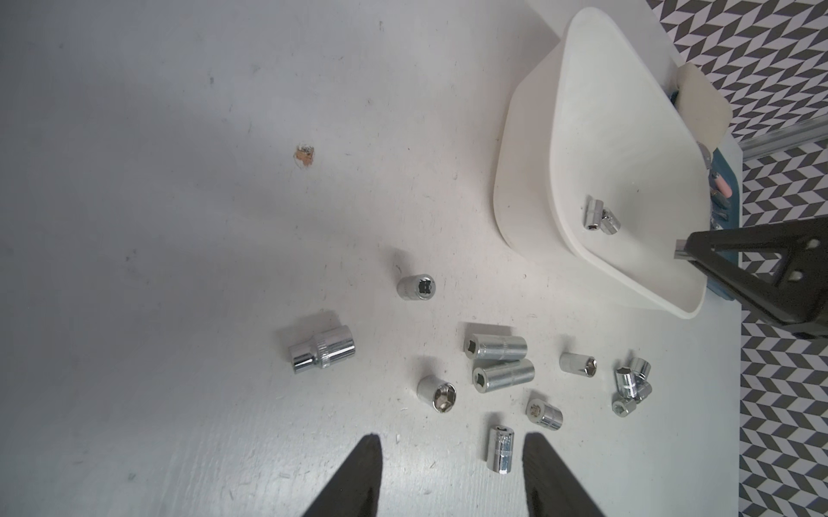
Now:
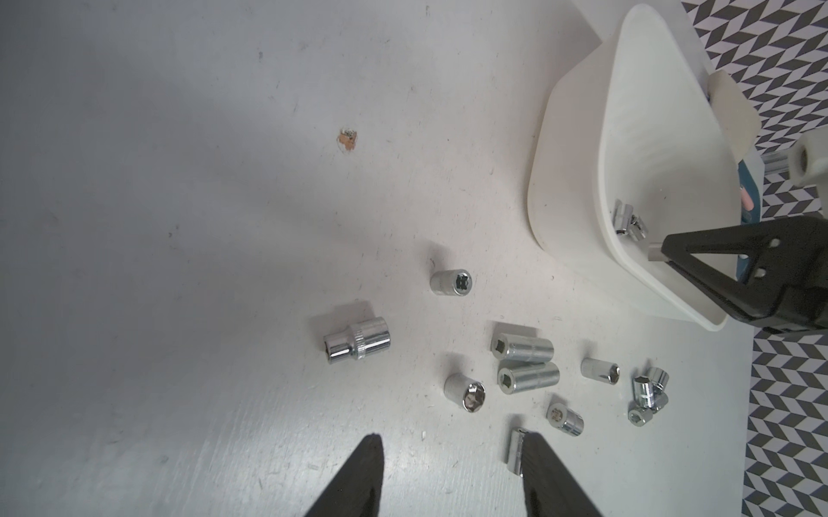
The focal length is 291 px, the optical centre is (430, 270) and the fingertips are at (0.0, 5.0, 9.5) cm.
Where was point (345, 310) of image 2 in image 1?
[310, 321]
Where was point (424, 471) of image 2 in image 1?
[401, 474]
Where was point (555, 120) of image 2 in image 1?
[514, 123]
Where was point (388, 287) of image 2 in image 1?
[353, 295]
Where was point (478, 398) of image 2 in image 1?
[449, 399]
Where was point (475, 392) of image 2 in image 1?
[447, 393]
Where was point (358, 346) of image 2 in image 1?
[322, 355]
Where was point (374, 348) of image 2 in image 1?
[338, 356]
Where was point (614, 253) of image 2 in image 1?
[573, 249]
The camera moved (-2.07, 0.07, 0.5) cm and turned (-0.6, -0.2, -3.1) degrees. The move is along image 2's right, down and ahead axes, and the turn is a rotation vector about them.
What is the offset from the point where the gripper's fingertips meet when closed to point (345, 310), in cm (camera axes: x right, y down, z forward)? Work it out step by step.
Match in image 1: (310, 321)
Lens distortion: small
Corrected for the turn = (310, 321) rotated by (0.6, 0.2, 3.1) degrees = (309, 311)
Parallax in x = 309 - 345 = -36 px
Pixels from centre = 309 - 430 = -121 px
Depth = (focal length · move right - pixels from centre · move ahead) / parallax = (291 · (-2.07) - (-121) · 0.5) / (-36) = (-602.37 - (-60.5)) / (-36) = -541.87 / (-36) = 15.1 cm
Right of the camera = (x - centre x) · depth / focal length = (345 - 430) · 15.1 / 291 = -4.4 cm
Down from the camera = (y - centre y) · depth / focal length = (310 - 270) · 15.1 / 291 = 2.1 cm
From the fingertips = (right, down, depth) - fingertips = (-4.4, 2.1, 15.1) - (0.0, 5.0, 9.5) = (-4.4, -2.9, 5.6) cm
Would closing now pinch that exact spot? no
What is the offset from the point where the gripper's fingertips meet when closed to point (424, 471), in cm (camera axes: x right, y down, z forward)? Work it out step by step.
Match in image 1: (401, 474)
Lens distortion: small
Corrected for the turn = (401, 474) rotated by (0.6, 0.2, 3.1) degrees = (391, 468)
Parallax in x = 391 - 424 = -33 px
Pixels from centre = 391 - 430 = -39 px
Depth = (focal length · move right - pixels from centre · move ahead) / parallax = (291 · (-2.07) - (-39) · 0.5) / (-33) = (-602.37 - (-19.5)) / (-33) = -582.87 / (-33) = 17.7 cm
Right of the camera ≈ -0.4 cm
Down from the camera ≈ 11.5 cm
From the fingertips = (right, down, depth) - fingertips = (-0.4, 11.5, 17.7) - (0.0, 5.0, 9.5) = (-0.4, 6.5, 8.2) cm
Would closing now pinch that exact spot? no
